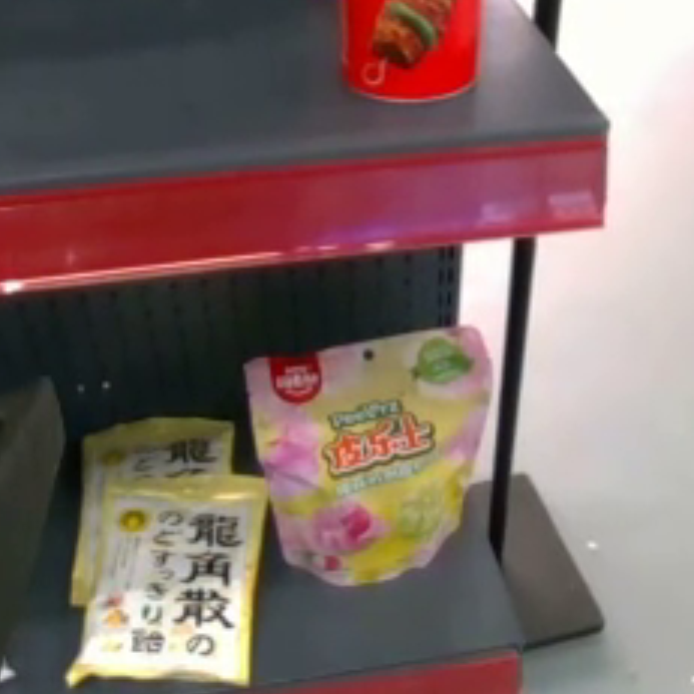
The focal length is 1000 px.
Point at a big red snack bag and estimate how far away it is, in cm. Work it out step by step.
Position in the image: (371, 407)
Opposite edges: (268, 478), (478, 443)
Apparent span = sqrt((478 - 268)^2 + (478 - 443)^2) = 213 px
Actual span ≈ 16.2 cm
Depth = focal length * actual span / apparent span = 1000 * 16.2 / 213 = 76.1 cm
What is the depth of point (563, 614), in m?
1.42
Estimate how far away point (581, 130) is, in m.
0.45
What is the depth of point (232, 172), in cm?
43.0
